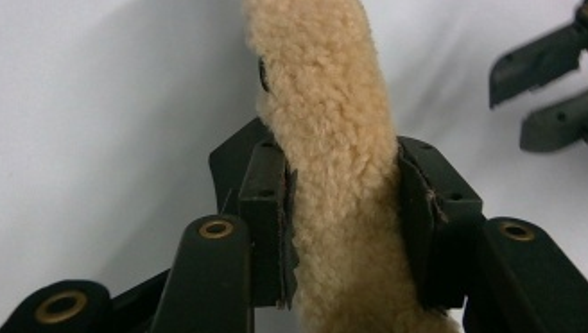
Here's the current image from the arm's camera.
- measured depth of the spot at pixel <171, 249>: 18.8 centimetres
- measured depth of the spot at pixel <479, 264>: 7.0 centimetres
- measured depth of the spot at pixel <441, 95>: 25.5 centimetres
